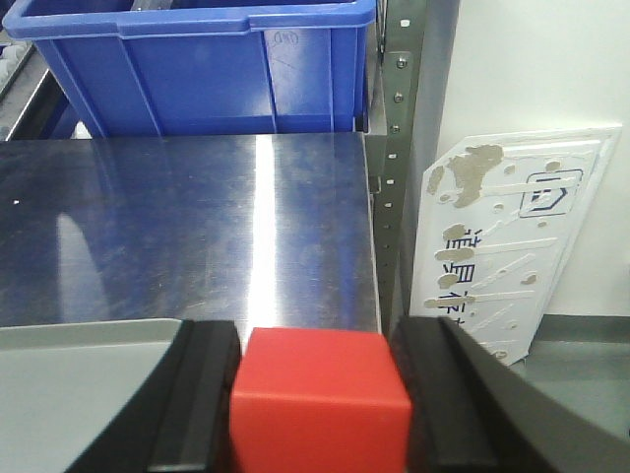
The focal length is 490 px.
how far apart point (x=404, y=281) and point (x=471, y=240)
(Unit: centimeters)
My estimate is 19.7 cm.

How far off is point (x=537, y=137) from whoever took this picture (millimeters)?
809 mm or so.

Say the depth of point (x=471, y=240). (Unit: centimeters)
It's about 94.2 cm away.

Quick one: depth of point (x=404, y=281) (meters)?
That's 1.079 m.

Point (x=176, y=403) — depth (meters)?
0.083 m from the camera.

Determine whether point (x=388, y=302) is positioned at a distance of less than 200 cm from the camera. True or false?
true

